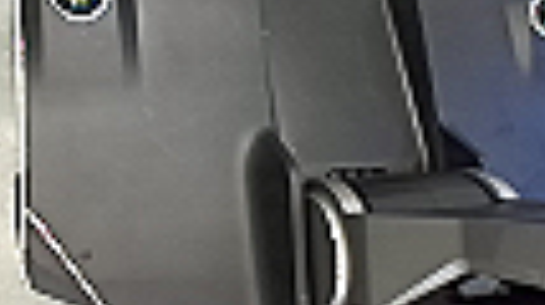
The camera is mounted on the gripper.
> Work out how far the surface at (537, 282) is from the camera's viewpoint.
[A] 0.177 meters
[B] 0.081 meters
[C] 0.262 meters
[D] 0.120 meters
[C] 0.262 meters
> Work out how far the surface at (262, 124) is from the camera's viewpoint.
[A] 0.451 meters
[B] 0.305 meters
[A] 0.451 meters
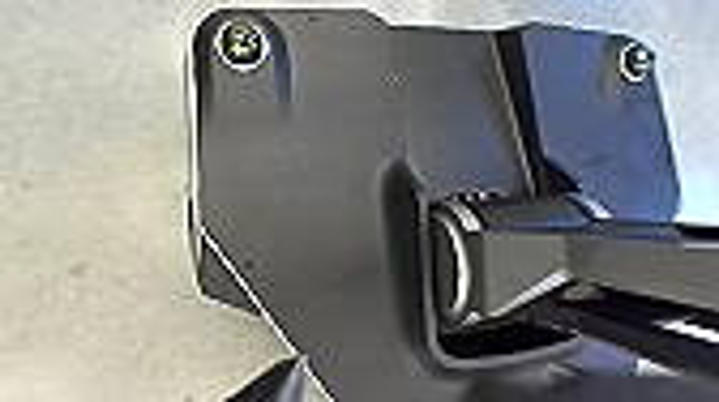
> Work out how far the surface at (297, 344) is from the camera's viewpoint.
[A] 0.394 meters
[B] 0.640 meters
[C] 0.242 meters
[A] 0.394 meters
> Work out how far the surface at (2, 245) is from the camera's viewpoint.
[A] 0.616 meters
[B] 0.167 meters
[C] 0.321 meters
[A] 0.616 meters
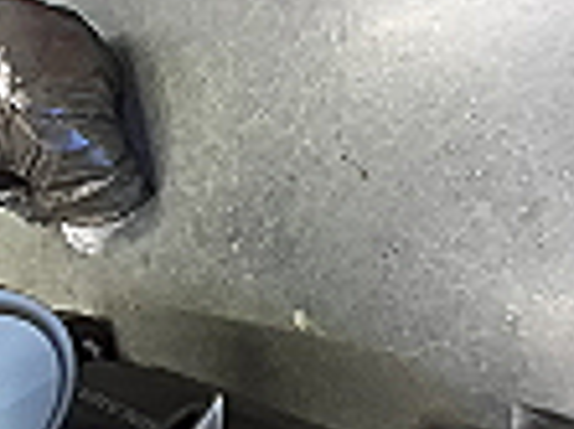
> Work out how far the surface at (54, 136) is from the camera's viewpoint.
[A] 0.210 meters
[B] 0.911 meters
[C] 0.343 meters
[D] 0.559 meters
[D] 0.559 meters
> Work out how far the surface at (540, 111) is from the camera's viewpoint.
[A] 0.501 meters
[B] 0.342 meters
[B] 0.342 meters
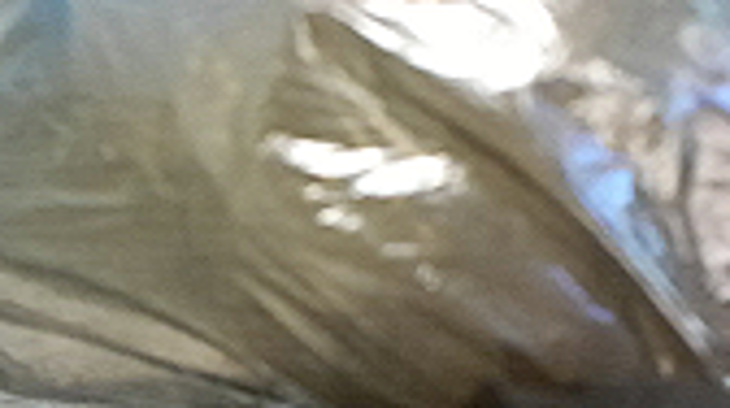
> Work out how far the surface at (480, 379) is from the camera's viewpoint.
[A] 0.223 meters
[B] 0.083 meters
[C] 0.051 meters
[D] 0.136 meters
[A] 0.223 meters
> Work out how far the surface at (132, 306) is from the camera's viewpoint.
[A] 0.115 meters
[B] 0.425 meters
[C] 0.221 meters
[C] 0.221 meters
